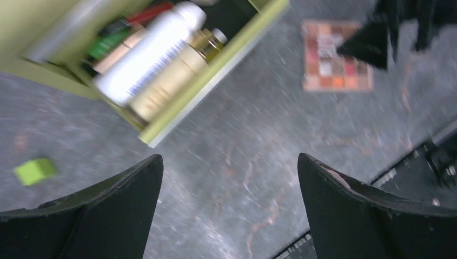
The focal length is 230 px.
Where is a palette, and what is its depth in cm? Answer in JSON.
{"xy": [337, 73], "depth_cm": 34.6}
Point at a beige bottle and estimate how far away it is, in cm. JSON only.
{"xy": [200, 51], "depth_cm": 28.7}
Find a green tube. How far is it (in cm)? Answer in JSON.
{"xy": [106, 42], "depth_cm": 28.1}
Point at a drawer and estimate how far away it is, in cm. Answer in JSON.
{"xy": [34, 18], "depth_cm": 14.6}
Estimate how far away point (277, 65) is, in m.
0.344
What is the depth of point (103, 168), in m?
0.318
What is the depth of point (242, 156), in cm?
33.6
